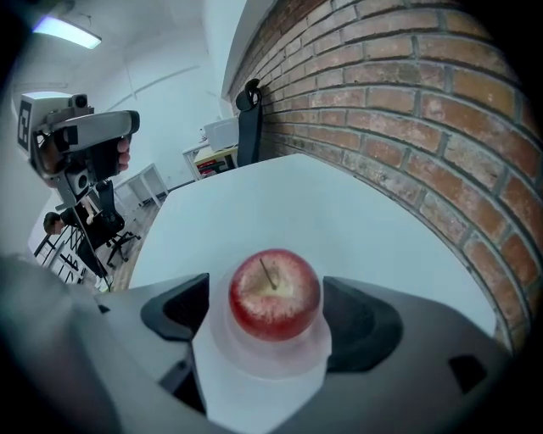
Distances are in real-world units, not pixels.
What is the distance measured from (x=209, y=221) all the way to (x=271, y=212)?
0.454 ft

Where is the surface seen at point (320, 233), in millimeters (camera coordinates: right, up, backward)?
(93, -28, -208)

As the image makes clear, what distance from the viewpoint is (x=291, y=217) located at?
0.248 metres

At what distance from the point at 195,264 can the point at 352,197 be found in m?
0.354

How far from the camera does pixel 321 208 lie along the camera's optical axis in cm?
25.2

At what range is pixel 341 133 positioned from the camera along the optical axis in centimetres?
30.6

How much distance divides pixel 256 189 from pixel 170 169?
2.589 metres

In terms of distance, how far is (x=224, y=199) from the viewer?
13.19 inches

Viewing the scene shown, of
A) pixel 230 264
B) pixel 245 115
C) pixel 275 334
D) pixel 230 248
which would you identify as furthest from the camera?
pixel 245 115

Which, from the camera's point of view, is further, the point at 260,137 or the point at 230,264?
the point at 260,137

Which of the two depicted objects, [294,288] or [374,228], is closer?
[294,288]

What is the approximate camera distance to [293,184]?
0.342 meters

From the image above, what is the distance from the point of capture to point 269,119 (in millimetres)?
705

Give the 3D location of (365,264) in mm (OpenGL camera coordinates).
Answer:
(144, -69, -152)

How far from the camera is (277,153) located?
79.0 centimetres

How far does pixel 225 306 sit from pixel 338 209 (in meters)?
0.261

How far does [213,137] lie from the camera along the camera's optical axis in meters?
0.946
